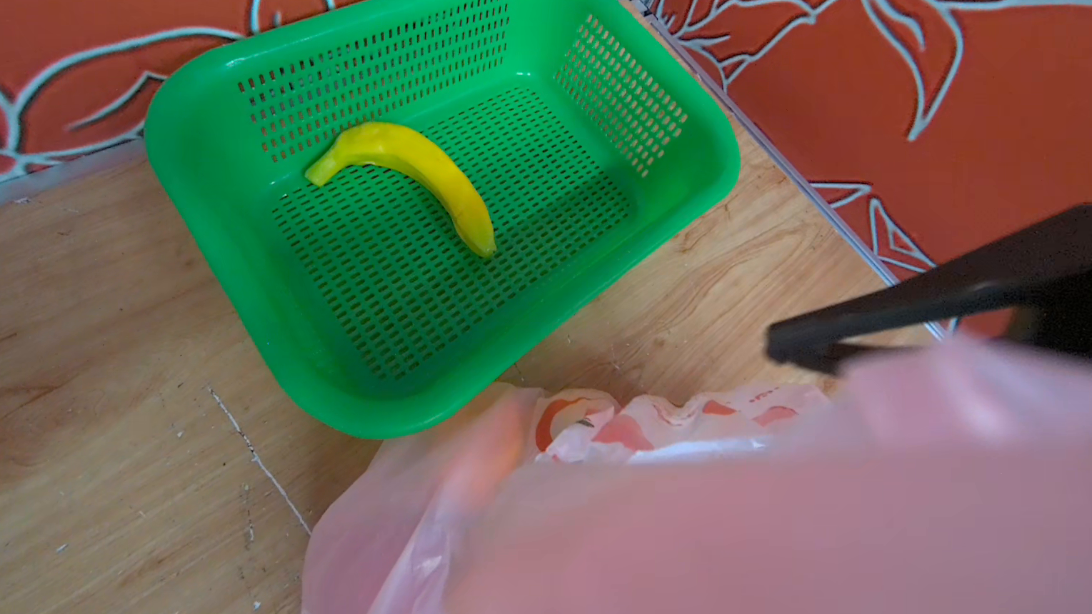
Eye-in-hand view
breadth of the basket: 10.4 inches
depth at the basket: 18.5 inches
